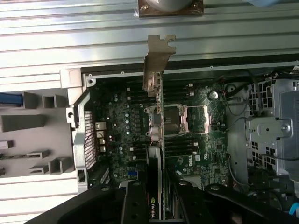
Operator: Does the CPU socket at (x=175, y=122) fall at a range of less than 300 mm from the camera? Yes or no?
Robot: No
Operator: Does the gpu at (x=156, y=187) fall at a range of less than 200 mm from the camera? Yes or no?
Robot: Yes
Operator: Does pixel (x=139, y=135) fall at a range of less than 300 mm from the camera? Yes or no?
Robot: No
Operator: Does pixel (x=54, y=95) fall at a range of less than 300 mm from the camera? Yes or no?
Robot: No
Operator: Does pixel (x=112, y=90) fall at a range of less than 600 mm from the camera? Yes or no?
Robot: Yes
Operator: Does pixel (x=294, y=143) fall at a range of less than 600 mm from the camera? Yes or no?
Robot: Yes
